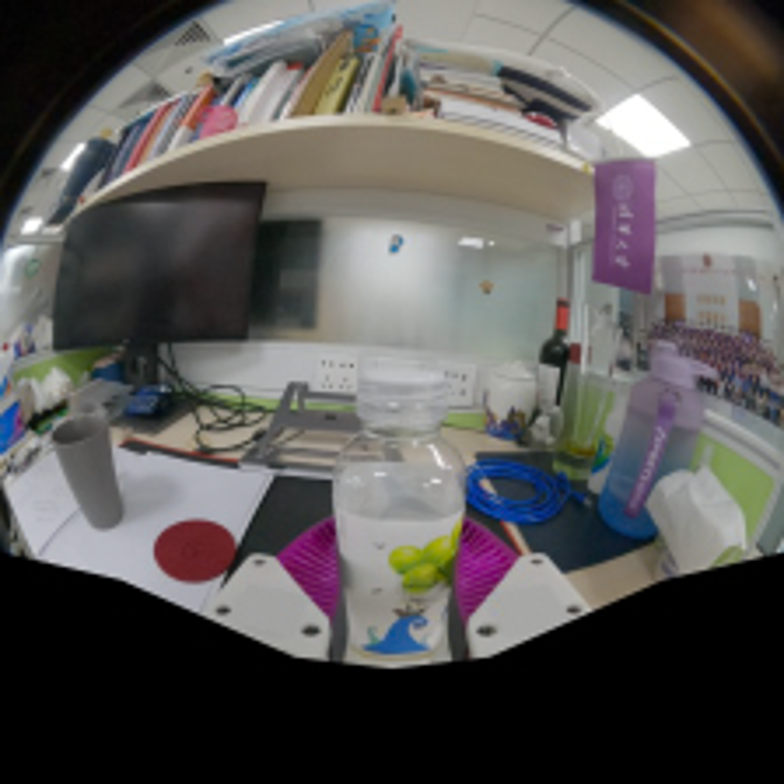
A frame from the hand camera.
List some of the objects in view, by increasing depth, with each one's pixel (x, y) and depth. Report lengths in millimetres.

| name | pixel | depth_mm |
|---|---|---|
| red round coaster | [194, 551] | 200 |
| blue cable coil | [554, 491] | 358 |
| dark wine bottle | [554, 355] | 532 |

